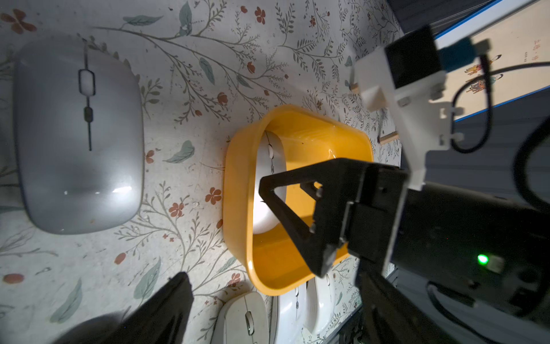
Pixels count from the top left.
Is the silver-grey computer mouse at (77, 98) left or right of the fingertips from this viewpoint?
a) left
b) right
a) left

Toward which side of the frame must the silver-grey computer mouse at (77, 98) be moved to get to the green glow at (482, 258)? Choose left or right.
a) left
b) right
b) right

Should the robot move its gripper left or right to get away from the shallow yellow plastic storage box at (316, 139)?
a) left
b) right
a) left

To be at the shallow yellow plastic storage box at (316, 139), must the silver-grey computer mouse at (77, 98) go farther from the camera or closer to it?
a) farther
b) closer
a) farther

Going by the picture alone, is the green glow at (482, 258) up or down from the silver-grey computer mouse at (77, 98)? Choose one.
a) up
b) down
b) down

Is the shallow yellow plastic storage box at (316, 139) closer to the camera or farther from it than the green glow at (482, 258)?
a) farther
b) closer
a) farther

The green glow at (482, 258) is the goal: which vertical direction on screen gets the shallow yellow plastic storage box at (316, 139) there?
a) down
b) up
a) down

